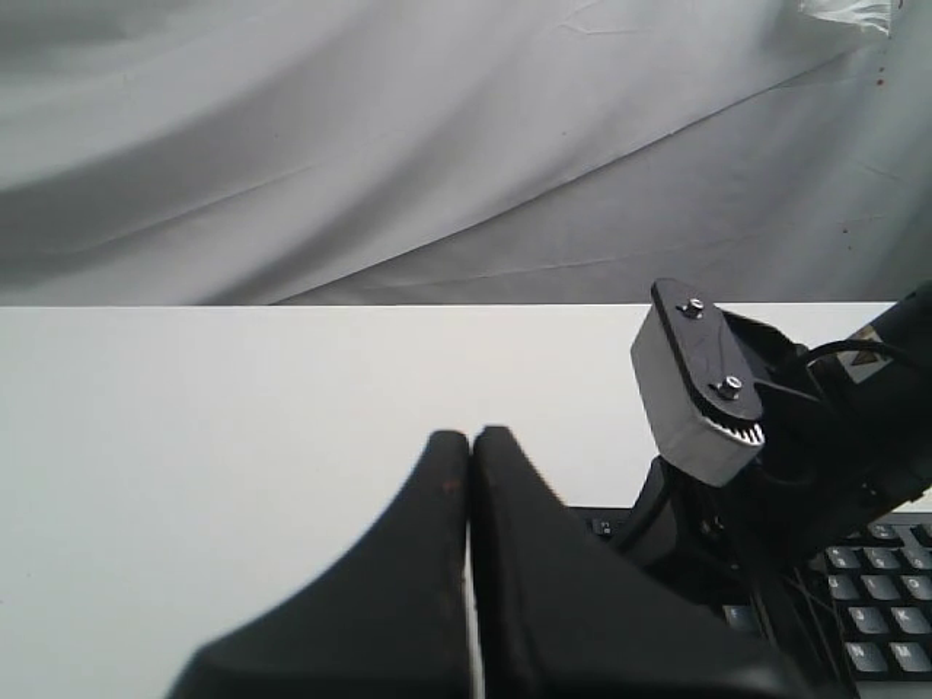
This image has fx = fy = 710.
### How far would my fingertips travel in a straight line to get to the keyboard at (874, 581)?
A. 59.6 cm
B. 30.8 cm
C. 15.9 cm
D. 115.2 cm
B.

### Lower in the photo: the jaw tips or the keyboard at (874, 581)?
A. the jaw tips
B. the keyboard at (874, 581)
B.

